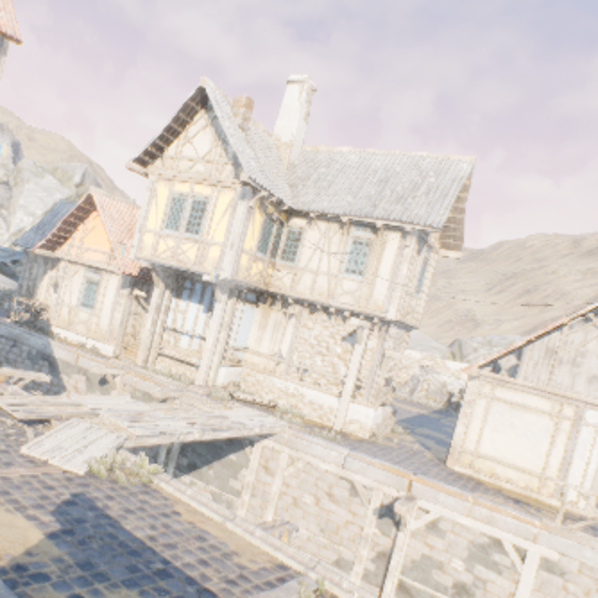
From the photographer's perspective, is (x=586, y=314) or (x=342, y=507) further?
(x=586, y=314)

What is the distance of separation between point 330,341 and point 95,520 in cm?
1374

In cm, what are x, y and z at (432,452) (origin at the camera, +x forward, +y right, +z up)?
(2051, 435, -524)

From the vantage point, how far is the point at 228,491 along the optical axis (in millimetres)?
17209

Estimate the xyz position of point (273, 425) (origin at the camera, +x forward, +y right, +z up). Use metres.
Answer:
(16.26, -0.82, -3.59)

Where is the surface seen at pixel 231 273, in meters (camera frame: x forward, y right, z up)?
(18.43, -2.25, 0.82)

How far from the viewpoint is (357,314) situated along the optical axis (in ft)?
66.5

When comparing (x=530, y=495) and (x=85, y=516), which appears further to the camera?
(x=530, y=495)

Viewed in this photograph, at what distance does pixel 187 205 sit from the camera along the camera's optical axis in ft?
62.3

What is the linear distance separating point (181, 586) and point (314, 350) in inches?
569

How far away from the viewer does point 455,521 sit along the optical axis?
14905 millimetres

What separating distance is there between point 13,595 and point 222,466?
12471 millimetres

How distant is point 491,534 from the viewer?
14.5 meters

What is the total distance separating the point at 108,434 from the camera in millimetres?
10737

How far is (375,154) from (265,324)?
24.6 feet

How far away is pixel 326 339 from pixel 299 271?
257 cm

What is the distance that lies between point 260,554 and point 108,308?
16.2 meters

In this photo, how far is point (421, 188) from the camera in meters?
20.3

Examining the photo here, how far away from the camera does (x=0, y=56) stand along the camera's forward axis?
58.2ft

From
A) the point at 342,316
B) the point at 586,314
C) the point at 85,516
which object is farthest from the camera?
the point at 342,316

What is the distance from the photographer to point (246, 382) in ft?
69.9

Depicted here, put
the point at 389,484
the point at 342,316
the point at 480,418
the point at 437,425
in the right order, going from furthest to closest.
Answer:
the point at 437,425
the point at 342,316
the point at 480,418
the point at 389,484

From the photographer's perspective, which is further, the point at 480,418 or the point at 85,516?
the point at 480,418
